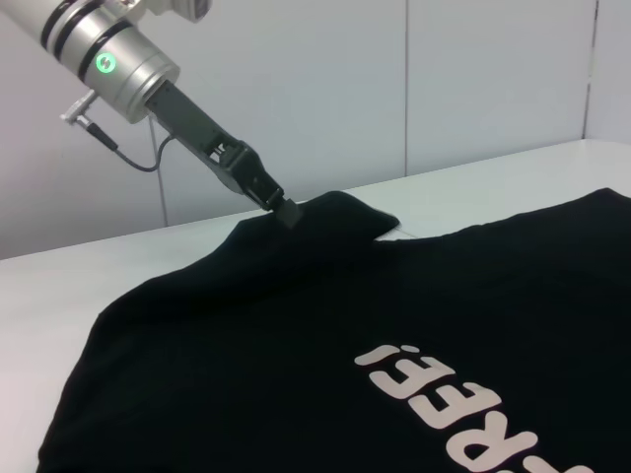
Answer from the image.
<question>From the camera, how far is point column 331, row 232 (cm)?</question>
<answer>60.8 centimetres.</answer>
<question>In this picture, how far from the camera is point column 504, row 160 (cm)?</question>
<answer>The camera is 103.3 centimetres from point column 504, row 160.</answer>
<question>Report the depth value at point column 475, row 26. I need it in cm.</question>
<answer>Approximately 96.3 centimetres.</answer>
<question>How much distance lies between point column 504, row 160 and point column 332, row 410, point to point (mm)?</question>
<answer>About 765 millimetres, straight-line.</answer>
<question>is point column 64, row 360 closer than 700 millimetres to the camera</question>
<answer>Yes</answer>
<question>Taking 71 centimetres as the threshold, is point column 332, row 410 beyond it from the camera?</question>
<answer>No</answer>
